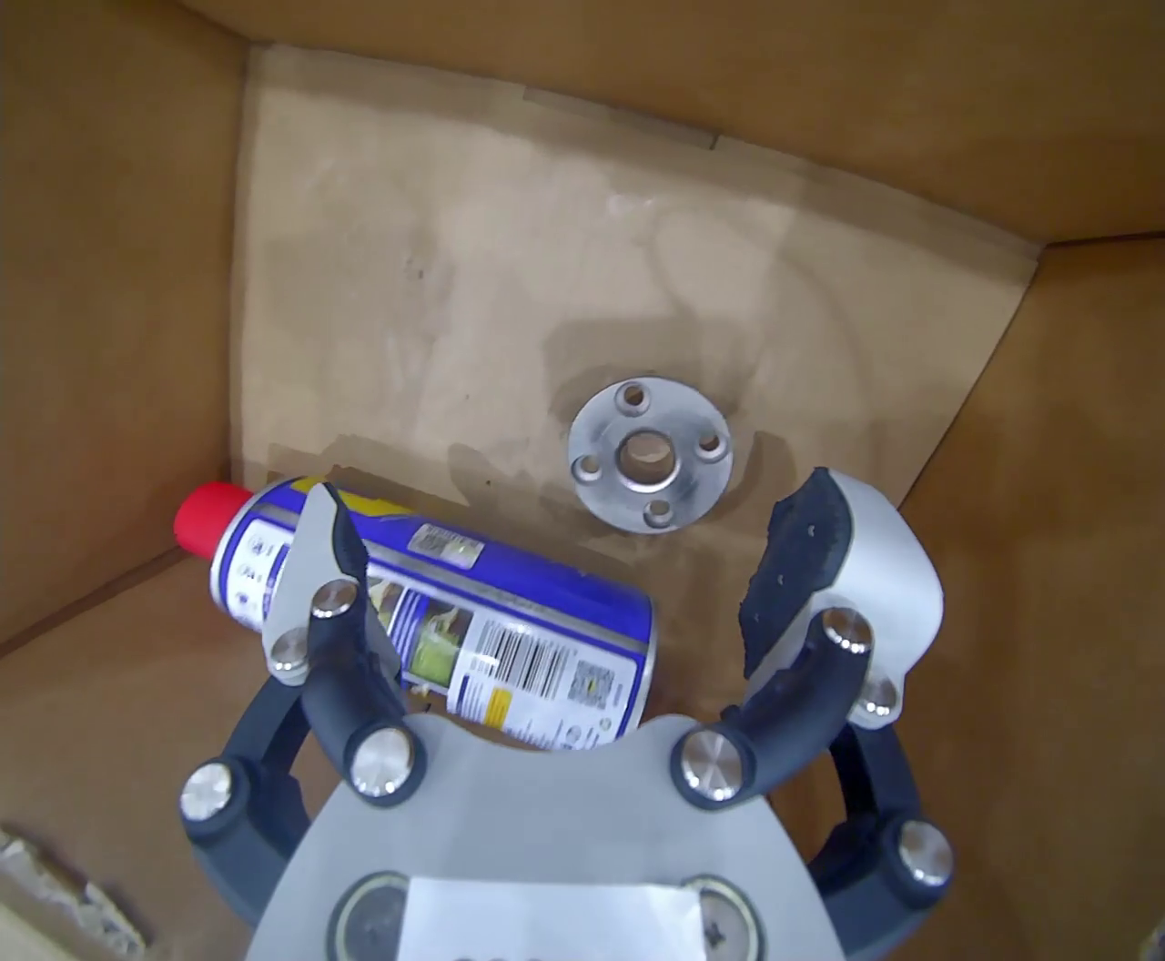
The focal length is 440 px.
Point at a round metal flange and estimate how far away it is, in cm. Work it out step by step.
Pixel: (649, 445)
Endpoints: (571, 474), (730, 435)
Apparent span = √((730 − 571)² + (474 − 435)²) = 164 px
Actual span ≈ 5.5 cm
Distance from the camera = focal length × actual span ÷ apparent span = 440 × 5.5 ÷ 164 = 14.8 cm
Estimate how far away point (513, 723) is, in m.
0.140
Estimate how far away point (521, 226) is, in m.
0.152
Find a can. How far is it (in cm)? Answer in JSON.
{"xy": [535, 649], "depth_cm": 13.8}
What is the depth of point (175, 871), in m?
0.100
